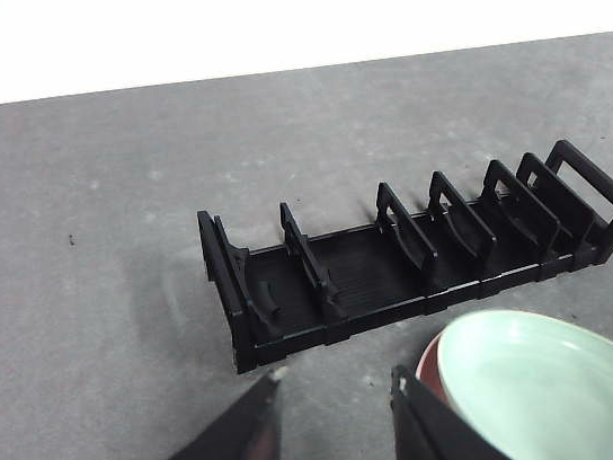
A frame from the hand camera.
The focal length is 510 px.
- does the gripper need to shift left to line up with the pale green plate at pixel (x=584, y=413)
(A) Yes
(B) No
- B
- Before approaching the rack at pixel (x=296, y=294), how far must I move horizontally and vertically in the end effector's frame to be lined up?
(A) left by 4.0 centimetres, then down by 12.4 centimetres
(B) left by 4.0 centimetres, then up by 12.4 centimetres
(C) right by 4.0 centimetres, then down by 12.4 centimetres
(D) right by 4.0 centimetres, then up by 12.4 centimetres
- A
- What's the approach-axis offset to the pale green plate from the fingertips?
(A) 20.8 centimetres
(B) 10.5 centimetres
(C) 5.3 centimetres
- A
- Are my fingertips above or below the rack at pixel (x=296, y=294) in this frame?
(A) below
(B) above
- A
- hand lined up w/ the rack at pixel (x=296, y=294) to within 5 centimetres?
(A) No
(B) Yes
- A
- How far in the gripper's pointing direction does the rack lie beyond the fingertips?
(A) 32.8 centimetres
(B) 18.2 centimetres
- A
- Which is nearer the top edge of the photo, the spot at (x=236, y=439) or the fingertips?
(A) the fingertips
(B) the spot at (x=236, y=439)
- A
